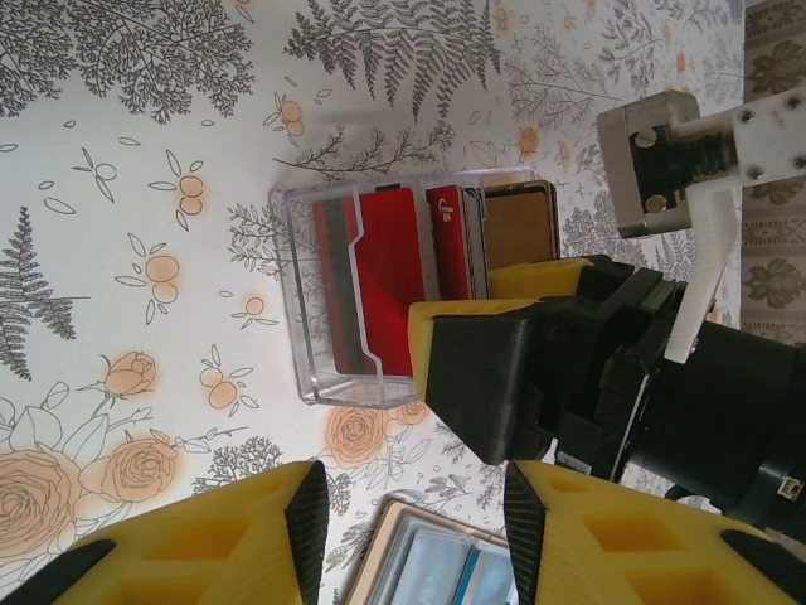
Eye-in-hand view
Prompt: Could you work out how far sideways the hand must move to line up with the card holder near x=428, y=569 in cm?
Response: right 1.0 centimetres

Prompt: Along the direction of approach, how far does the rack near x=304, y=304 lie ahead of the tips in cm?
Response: about 15.0 centimetres

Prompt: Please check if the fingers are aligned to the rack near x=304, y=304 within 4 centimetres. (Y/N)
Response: N

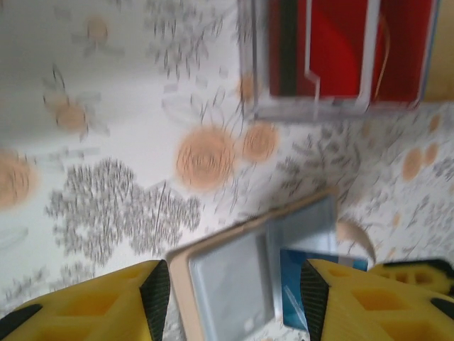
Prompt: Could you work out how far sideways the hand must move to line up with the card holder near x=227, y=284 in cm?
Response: left 0.4 centimetres

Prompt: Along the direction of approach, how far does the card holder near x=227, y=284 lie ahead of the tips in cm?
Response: about 8.2 centimetres

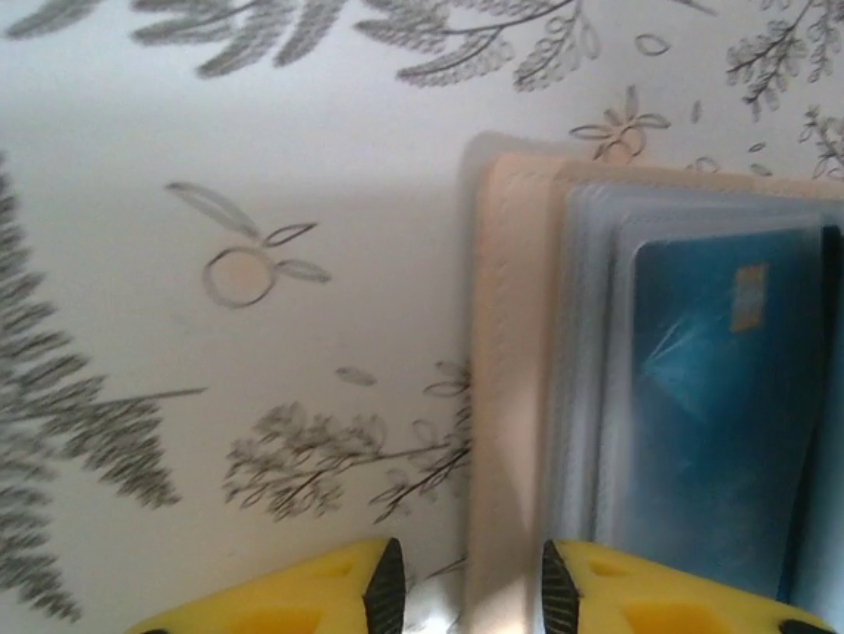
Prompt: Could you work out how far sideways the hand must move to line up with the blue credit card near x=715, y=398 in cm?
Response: right 4.6 centimetres

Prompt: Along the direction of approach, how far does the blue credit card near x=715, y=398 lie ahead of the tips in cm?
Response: about 2.4 centimetres

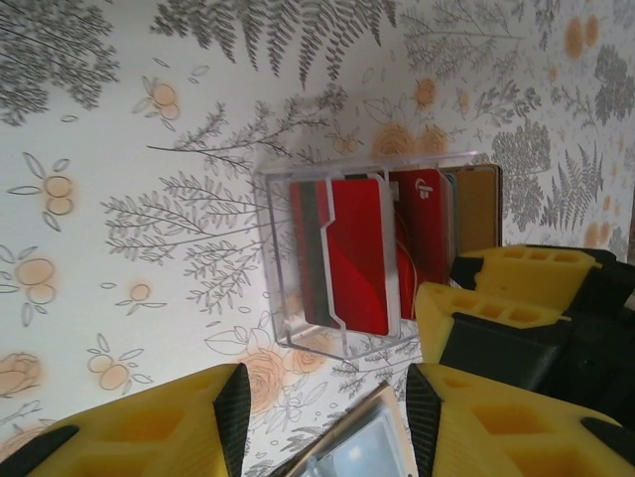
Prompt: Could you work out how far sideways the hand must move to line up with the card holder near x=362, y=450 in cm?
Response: right 2.9 centimetres

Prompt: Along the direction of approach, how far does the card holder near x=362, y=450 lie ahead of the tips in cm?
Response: about 11.9 centimetres

